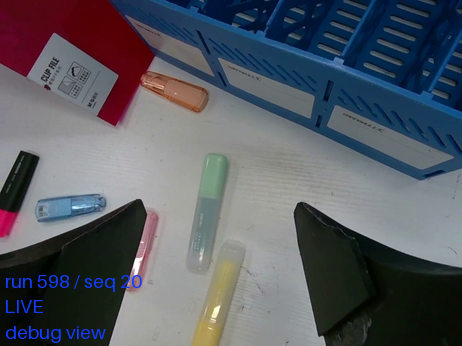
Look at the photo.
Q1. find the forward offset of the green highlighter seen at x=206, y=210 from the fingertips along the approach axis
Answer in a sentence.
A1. The forward offset of the green highlighter seen at x=206, y=210 from the gripper's fingertips along the approach axis is 71 millimeters.

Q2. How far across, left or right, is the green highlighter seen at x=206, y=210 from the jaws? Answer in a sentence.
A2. The left/right displacement of the green highlighter seen at x=206, y=210 relative to the tool tip is 18 millimeters left.

